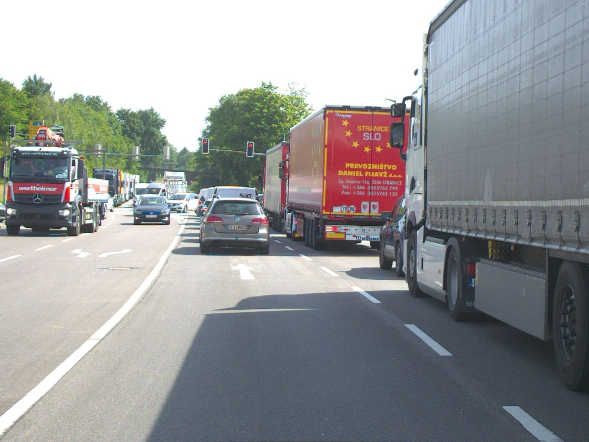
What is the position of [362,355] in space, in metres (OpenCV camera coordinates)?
(0.66, 1.30, 12.26)

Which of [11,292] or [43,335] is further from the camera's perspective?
[11,292]

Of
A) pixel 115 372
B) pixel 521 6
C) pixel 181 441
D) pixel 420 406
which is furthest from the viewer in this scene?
pixel 521 6

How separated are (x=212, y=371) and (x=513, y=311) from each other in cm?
321

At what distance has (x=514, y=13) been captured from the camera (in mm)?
12449

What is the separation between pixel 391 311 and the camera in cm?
1704

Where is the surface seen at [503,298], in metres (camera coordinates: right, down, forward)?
(2.16, 0.79, 13.04)

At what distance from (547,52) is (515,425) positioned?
355cm

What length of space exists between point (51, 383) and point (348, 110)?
2392 cm

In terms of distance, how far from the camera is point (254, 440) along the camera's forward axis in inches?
315

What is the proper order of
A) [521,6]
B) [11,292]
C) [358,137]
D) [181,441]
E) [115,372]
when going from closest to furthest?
[181,441], [115,372], [521,6], [11,292], [358,137]

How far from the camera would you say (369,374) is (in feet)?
36.0

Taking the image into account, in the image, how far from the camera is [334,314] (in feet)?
53.8

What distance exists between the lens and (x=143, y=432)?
817 cm

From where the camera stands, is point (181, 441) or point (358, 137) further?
point (358, 137)

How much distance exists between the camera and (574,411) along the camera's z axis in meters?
8.97

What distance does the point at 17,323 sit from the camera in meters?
15.1

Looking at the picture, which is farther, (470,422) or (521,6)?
(521,6)

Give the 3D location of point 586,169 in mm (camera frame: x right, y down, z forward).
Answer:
(2189, -381, 9446)

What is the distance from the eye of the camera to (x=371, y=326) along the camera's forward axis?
1508 cm

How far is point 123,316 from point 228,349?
3439 millimetres

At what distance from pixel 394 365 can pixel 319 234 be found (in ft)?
87.4

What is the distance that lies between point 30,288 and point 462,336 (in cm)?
887
